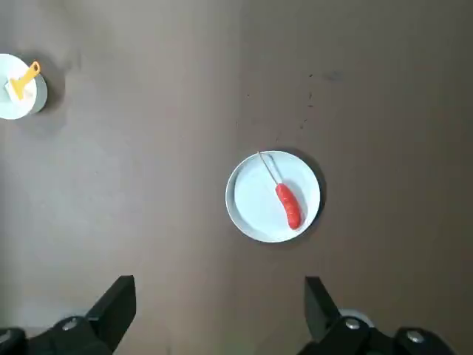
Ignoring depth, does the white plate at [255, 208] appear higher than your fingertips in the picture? yes
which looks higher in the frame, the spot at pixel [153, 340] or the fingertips the fingertips
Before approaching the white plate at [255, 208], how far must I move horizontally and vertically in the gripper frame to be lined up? 4.3 centimetres to the right, 5.5 centimetres down
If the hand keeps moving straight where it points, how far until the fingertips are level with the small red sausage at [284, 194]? 39.0 centimetres
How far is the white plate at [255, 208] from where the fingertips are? 42.4 centimetres
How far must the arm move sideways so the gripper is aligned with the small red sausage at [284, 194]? 9.7 centimetres to the right
